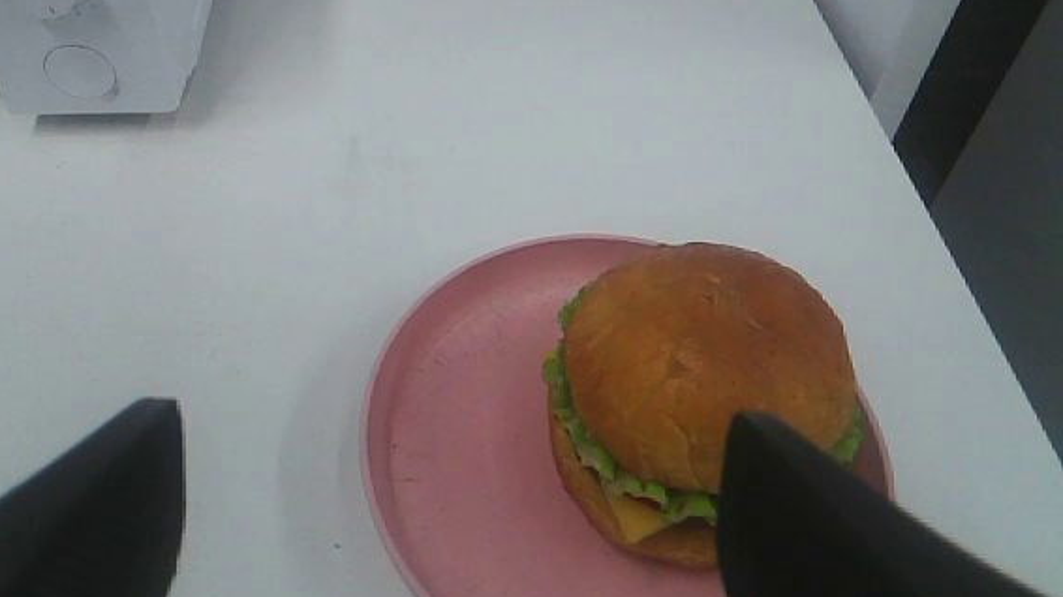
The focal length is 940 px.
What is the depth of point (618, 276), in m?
0.350
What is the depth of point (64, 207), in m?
0.493
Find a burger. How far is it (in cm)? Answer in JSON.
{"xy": [705, 391], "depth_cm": 31.0}
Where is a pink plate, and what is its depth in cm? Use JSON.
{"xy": [462, 487], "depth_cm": 38.0}
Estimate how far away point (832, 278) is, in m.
0.465
